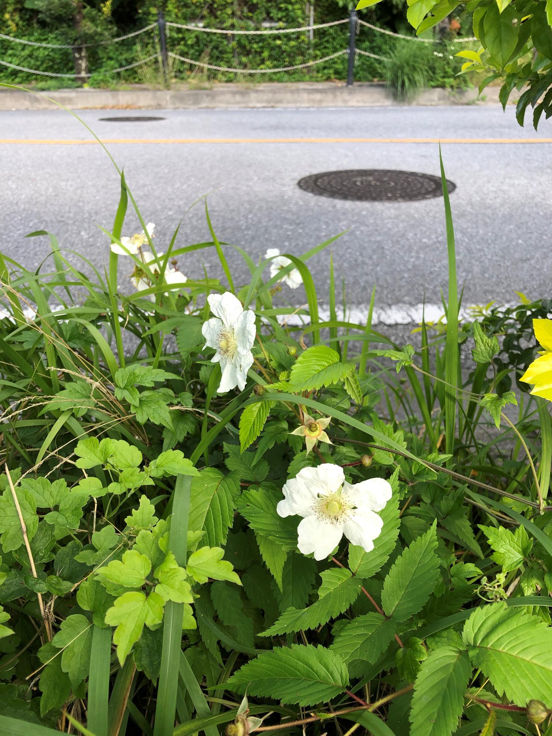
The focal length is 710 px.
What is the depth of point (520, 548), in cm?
41.0
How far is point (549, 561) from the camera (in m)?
0.403
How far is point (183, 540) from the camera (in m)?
0.387
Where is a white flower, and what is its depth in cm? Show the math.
Pixel: (334, 508)
Opposite edges: (278, 504), (379, 510)
Size in the image = sqrt((379 - 278)**2 + (510 - 504)**2) = 101 px
Physical size ~ 5.7 cm
Depth = focal length * physical size / size in the image = 710 * 5.7 / 101 = 40.1 cm
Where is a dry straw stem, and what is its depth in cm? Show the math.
Pixel: (28, 552)
Opposite edges: (6, 464), (50, 639)
Size in the image = sqrt((50 - 6)**2 + (639 - 464)**2) = 180 px
Physical size ~ 10.1 cm
Depth = focal length * physical size / size in the image = 710 * 10.1 / 180 = 39.8 cm
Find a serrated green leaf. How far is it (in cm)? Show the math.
Pixel: (293, 675)
Opposite edges: (223, 685), (346, 673)
Size in the image = sqrt((346 - 223)**2 + (685 - 673)**2) = 124 px
Physical size ~ 6.4 cm
Depth = focal length * physical size / size in the image = 710 * 6.4 / 124 = 36.6 cm
